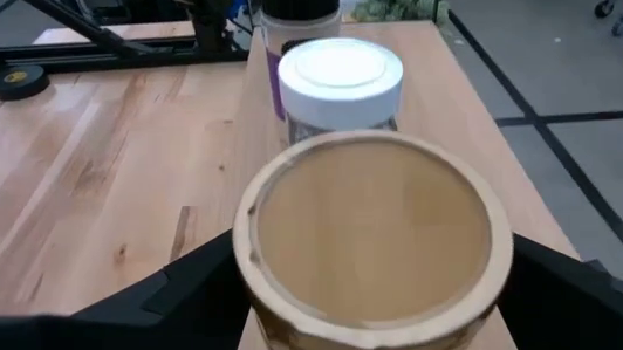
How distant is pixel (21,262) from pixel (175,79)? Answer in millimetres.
Straight line: 351 millimetres.
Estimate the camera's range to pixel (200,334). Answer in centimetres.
Close to 7.2 centimetres.
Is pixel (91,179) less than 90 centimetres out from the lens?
yes
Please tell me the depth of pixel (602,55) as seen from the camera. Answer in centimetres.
Roughly 232.4 centimetres from the viewpoint.
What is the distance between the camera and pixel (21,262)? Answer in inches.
That's 15.6 inches.
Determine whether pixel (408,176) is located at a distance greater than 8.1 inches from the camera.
no
